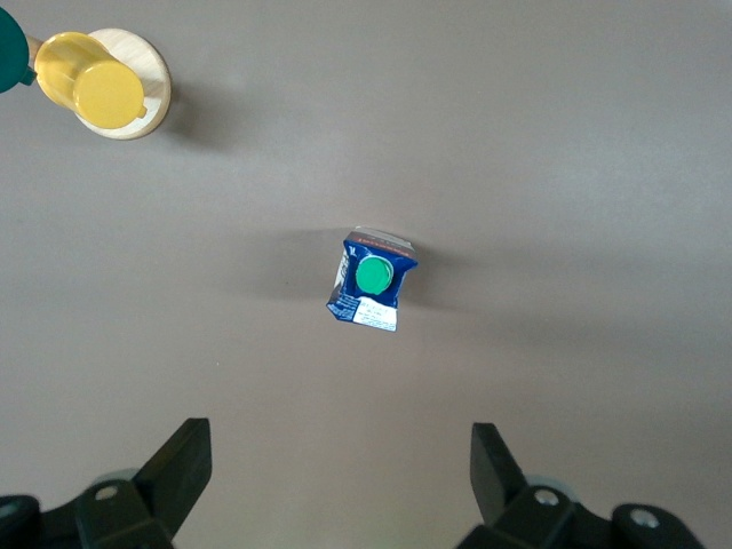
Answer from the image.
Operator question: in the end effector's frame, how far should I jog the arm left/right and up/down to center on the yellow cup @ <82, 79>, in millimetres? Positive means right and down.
-256, -225
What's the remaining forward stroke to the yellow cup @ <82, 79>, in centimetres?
26.3
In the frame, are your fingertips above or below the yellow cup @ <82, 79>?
below
